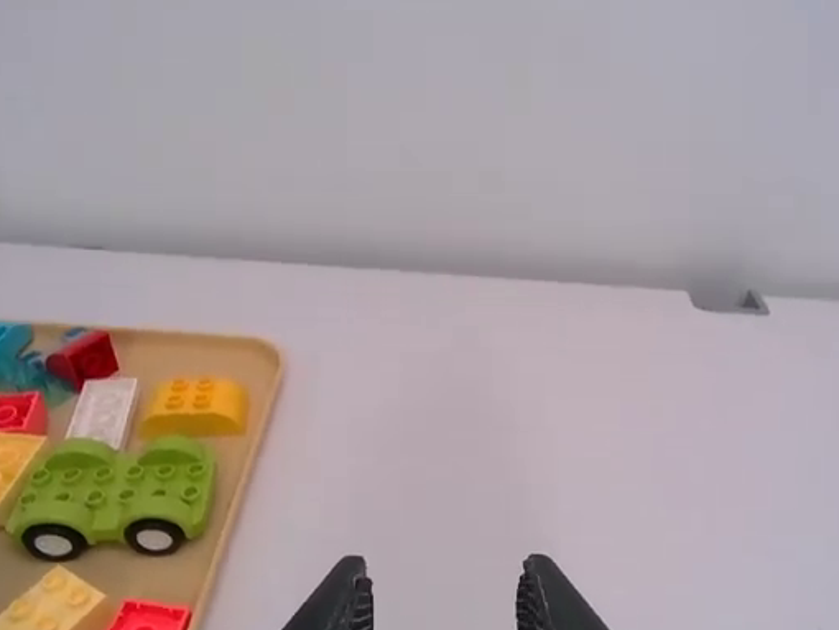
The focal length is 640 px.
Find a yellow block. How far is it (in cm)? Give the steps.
Position in the image: (196, 405)
Edge pixels: (148, 407), (246, 405)
Size in pixels = sqrt((246 - 148)^2 + (407 - 405)^2) = 98 px
True size ≈ 5.8 cm
Depth = focal length * true size / size in pixels = 640 * 5.8 / 98 = 37.9 cm
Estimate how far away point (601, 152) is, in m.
0.53
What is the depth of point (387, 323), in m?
0.51
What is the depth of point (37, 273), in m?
0.53
